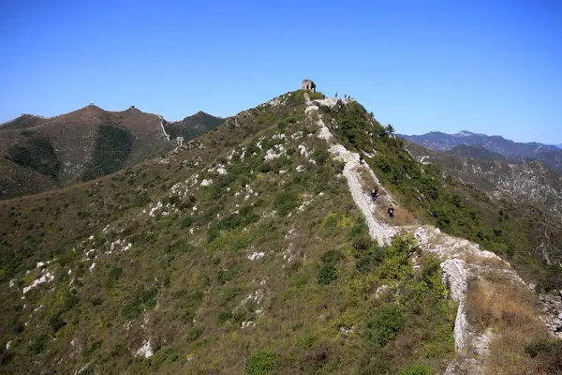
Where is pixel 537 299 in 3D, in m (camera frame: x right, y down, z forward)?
(9.84, 4.30, 13.00)

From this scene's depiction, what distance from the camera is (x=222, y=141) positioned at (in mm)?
71000

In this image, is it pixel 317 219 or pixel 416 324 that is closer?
pixel 416 324

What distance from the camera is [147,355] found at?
92.4ft

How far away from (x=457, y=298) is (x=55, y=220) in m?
72.5

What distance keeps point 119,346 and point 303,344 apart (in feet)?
72.0

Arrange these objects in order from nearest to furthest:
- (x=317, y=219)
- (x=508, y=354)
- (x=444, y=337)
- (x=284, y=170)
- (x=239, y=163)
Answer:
(x=508, y=354) < (x=444, y=337) < (x=317, y=219) < (x=284, y=170) < (x=239, y=163)

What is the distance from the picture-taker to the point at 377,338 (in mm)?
15102

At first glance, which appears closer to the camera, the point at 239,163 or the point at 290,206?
the point at 290,206

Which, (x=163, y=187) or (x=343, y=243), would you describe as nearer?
(x=343, y=243)

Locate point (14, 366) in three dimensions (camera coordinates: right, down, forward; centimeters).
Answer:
(-2891, 1936, 3672)

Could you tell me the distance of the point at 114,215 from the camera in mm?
60188

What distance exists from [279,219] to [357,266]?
1312 cm

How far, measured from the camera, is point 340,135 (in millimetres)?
45188

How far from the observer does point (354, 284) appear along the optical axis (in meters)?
19.5

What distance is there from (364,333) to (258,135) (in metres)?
43.2

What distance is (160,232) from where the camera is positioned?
45469mm

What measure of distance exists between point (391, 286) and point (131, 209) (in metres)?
50.0

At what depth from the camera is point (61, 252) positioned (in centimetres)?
5334

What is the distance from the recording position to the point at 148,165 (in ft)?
251

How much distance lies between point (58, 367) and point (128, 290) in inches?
367

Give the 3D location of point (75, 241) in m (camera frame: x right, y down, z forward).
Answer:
(-33.87, 8.87, 55.75)

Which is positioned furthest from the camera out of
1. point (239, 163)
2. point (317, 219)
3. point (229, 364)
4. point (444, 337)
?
point (239, 163)
